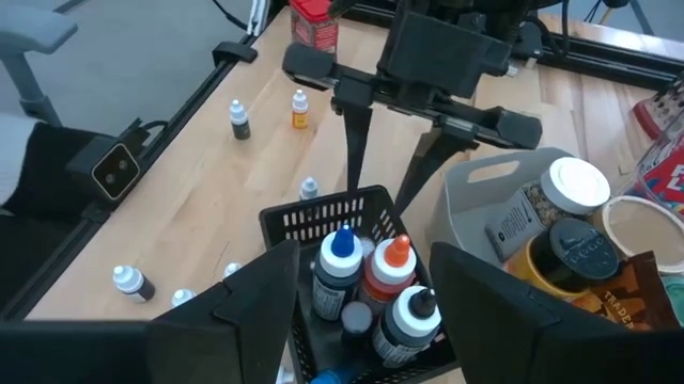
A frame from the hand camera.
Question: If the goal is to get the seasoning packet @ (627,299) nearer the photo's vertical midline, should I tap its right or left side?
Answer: right

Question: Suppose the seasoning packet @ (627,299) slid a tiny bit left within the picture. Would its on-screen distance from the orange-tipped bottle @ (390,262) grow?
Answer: no

